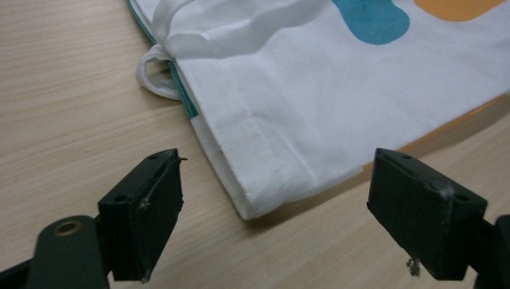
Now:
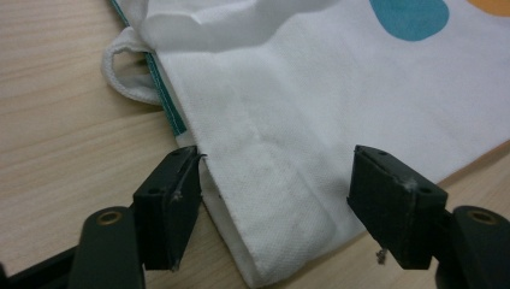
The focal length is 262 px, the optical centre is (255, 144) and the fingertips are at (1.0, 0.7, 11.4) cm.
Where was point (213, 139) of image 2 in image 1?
[216, 115]
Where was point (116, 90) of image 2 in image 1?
[147, 89]
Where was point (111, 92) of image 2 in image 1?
[143, 90]
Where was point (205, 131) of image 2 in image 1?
[211, 110]
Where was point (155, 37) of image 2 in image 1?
[175, 49]
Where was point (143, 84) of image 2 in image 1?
[168, 86]
